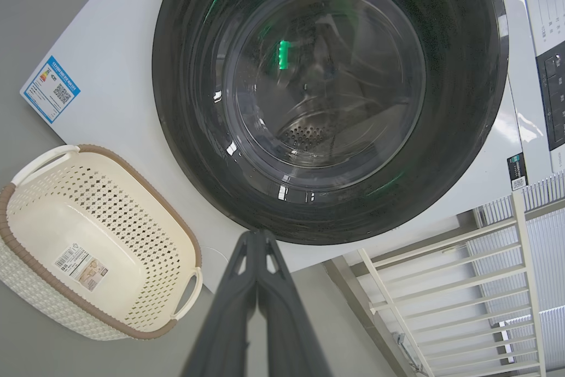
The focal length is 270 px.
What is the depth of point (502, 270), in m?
1.291
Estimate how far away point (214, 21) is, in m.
0.341
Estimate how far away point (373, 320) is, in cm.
153.3
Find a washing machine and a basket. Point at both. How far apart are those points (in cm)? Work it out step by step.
Washing machine: at (324, 121), depth ≈ 43.2 cm
Basket: at (91, 248), depth ≈ 46.5 cm
Offset in the image plane ≈ 45.5 cm
Depth offset = 46.5 − 43.2 = 3.3 cm
Straight-line distance = √(offset in the image plane² + depth offset²) = √(45.5² + 3.3²) = 45.6 cm
